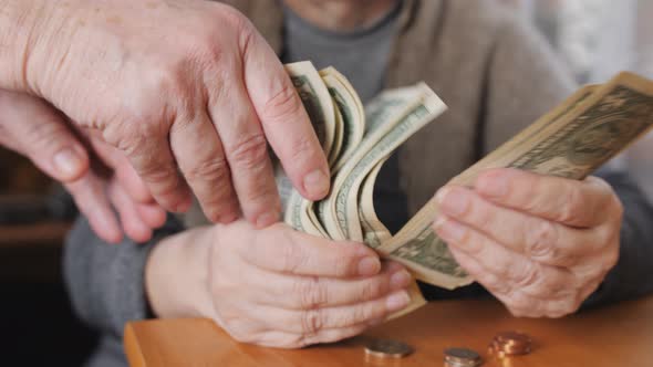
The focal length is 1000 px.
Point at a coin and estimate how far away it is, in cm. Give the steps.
Location: (387, 348)
Edge pixels: (365, 348), (413, 349)
Span in pixels = sqrt((413 - 365)**2 + (349 - 348)**2) = 48 px
Physical span ~ 2.4 cm
Distance = focal length * physical span / span in pixels = 1000 * 2.4 / 48 = 50.0 cm
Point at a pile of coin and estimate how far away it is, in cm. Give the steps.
Location: (510, 344)
Edge pixels: (489, 346), (531, 342)
Span in pixels = sqrt((531 - 489)**2 + (346 - 342)**2) = 42 px
Physical span ~ 2.2 cm
Distance = focal length * physical span / span in pixels = 1000 * 2.2 / 42 = 52.4 cm
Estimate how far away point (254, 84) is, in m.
0.481
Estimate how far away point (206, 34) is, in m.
0.470
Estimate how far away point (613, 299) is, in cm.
61.0
